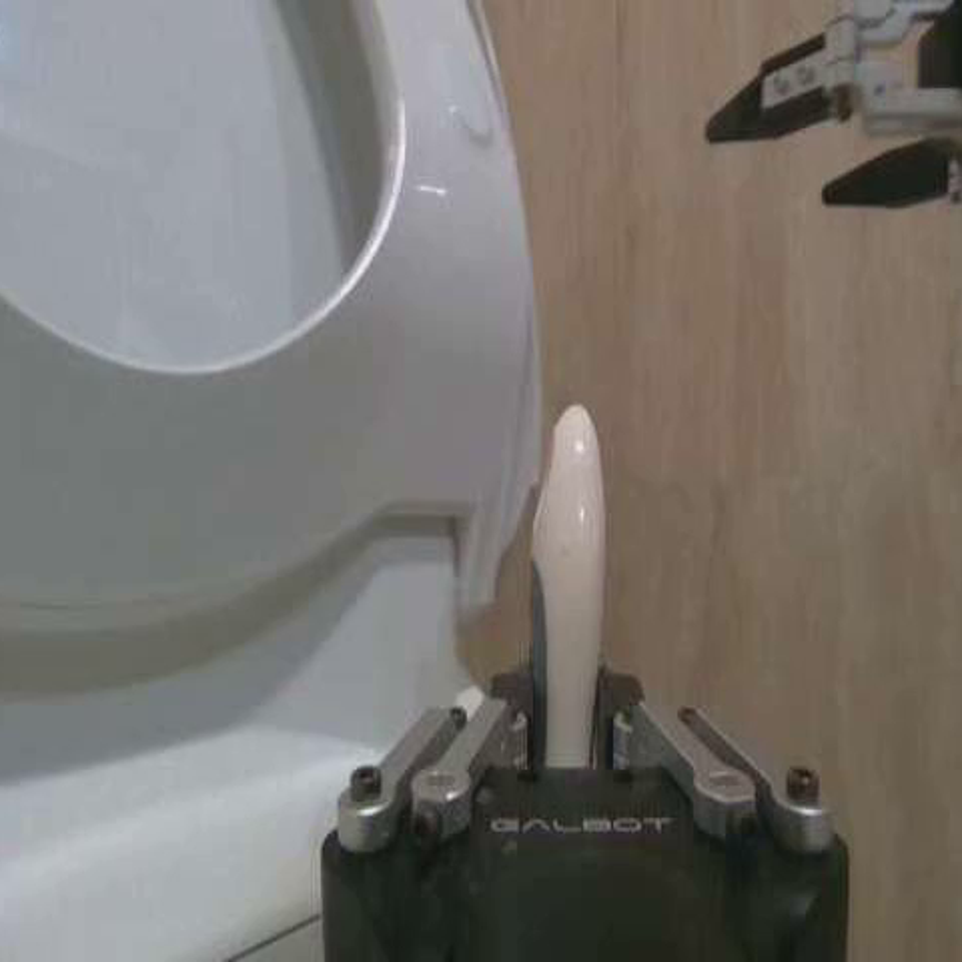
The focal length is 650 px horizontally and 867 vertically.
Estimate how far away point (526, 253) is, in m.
0.354
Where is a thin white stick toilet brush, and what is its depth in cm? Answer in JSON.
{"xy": [570, 582], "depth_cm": 17.7}
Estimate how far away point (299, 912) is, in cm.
24.1
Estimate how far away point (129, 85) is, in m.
0.291
